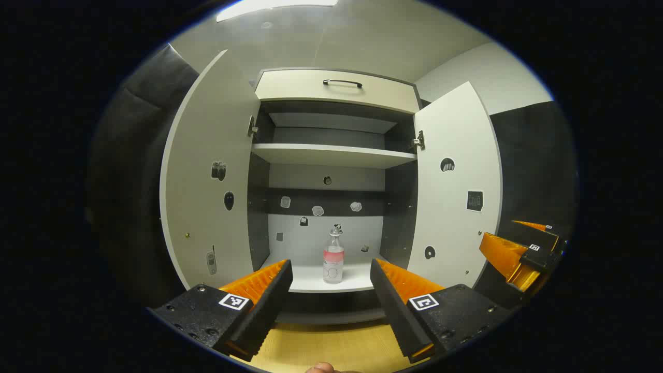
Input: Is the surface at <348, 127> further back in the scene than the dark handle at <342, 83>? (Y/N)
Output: Y
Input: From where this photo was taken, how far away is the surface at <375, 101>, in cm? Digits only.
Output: 38.7
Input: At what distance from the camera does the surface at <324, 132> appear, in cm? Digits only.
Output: 67.5
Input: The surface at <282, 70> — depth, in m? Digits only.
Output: 0.375
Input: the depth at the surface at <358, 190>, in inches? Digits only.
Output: 26.5
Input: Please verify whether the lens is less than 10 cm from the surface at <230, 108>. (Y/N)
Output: N
